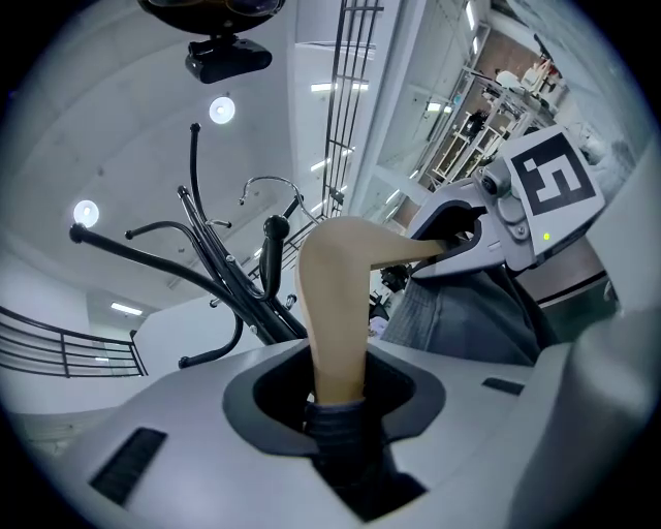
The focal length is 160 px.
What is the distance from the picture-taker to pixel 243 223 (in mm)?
5090

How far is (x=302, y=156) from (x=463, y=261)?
554.0cm

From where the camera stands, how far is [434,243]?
0.157 meters

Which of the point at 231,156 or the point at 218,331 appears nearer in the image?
the point at 218,331

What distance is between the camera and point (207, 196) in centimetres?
343.9

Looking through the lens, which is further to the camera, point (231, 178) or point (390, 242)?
point (231, 178)

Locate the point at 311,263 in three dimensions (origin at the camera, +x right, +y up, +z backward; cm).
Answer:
(-1.3, 0.0, -10.7)

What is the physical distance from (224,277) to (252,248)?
6.732 meters

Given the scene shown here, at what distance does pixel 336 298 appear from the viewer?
103 mm

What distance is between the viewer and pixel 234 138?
9.402ft

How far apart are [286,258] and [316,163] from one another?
358.8cm

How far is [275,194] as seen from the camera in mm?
5284

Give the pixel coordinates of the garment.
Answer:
(464, 319)

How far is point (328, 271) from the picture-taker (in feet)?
0.353

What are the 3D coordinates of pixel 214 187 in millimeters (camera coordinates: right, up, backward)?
(-3187, 2107, -3425)

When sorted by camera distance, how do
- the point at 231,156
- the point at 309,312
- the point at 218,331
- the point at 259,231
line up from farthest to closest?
the point at 259,231, the point at 231,156, the point at 218,331, the point at 309,312

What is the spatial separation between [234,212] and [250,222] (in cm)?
80.6

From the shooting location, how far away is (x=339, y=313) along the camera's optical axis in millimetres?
100
